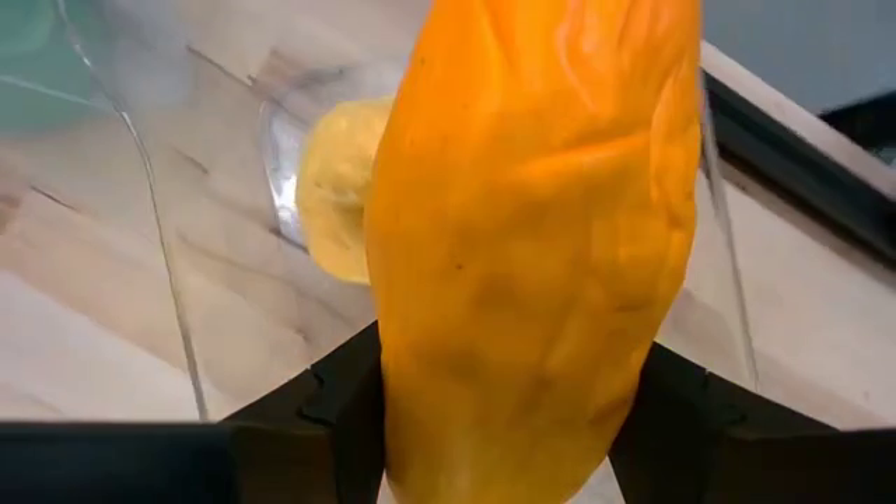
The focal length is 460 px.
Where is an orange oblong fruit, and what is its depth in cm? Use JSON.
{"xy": [529, 210], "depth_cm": 6.5}
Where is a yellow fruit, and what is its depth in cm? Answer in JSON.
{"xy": [343, 139], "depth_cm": 17.0}
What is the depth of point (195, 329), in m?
0.213
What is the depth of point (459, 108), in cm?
6.5
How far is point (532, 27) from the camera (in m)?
0.062
